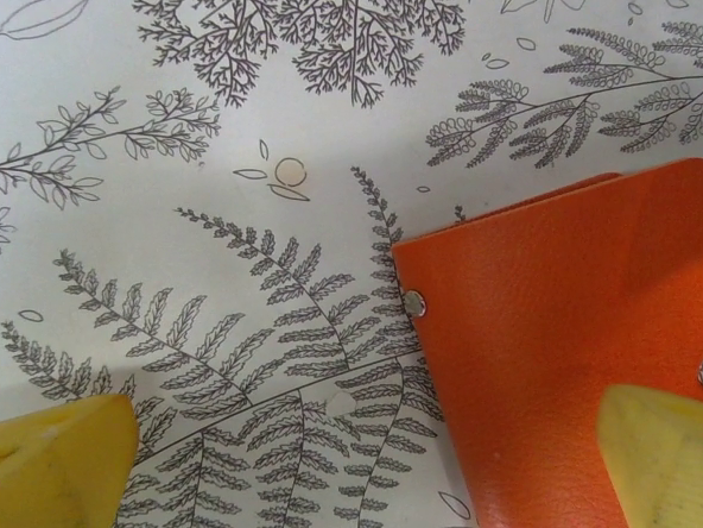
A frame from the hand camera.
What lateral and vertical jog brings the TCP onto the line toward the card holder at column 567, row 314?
right by 1.6 inches, up by 0.7 inches
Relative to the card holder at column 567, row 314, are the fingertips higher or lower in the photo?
lower
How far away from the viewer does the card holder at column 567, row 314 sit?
3.8 inches
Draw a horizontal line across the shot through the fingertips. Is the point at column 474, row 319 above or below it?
above
